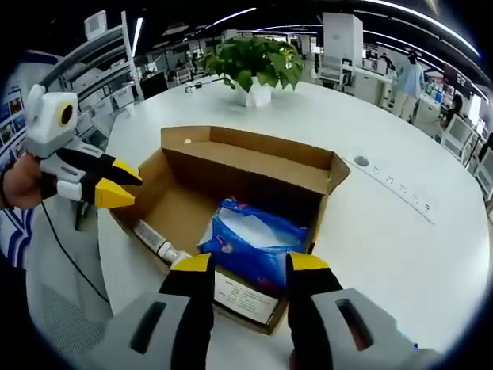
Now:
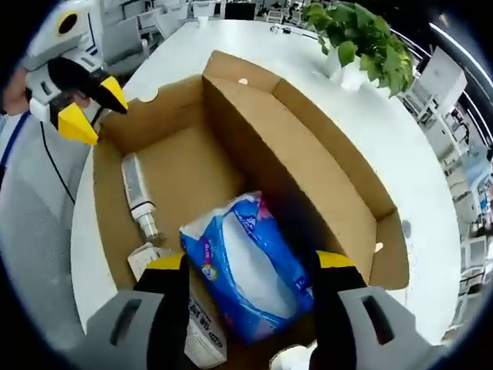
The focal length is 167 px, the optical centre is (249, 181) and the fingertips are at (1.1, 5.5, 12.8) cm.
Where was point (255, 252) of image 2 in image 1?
[249, 223]
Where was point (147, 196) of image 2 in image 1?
[163, 238]
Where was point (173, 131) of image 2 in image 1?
[160, 197]
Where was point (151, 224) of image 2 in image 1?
[176, 252]
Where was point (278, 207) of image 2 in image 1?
[248, 196]
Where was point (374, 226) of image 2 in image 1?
[325, 173]
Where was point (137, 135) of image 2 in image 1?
[138, 206]
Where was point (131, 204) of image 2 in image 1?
[155, 248]
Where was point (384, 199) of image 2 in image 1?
[323, 154]
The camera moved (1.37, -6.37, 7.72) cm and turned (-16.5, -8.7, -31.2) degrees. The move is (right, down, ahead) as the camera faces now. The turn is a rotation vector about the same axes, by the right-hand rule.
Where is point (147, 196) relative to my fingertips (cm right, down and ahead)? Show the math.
In image 1: (163, 238)
Lens distortion: large, but it has little effect on this depth
Corrected for the turn = (163, 238) rotated by (16.5, 8.7, 31.2) degrees = (190, 147)
Disparity in y = 147 − 196 = -49 px
Pixels from centre = 147 − 181 = -34 px
Depth = (focal length × move down − pixels from centre × move ahead) ÷ disparity = (167 × (-6.37) − (-34) × 7.72) ÷ (-49) = (-1063.79 − (-262.48)) ÷ (-49) = -801.31 ÷ (-49) = 16.4 cm
Right of the camera ≈ -11.7 cm
Down from the camera ≈ 1.6 cm
Offset = (right, down, depth) − fingertips = (-11.7, 1.6, 16.4) − (1.1, 5.5, 12.8) = (-12.8, -3.9, 3.6) cm
Between the fingers? no
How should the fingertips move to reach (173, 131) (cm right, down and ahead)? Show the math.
In image 1: (160, 197)
Lens distortion: too large to triangulate
Estimated depth ≈ 22.8 cm
Right of the camera ≈ -11.6 cm
Down from the camera ≈ -7.6 cm
Offset = (right, down, depth) − fingertips = (-11.6, -7.6, 22.8) − (1.1, 5.5, 12.8) = (-12.7, -13.1, 10.0) cm
Between the fingers? no
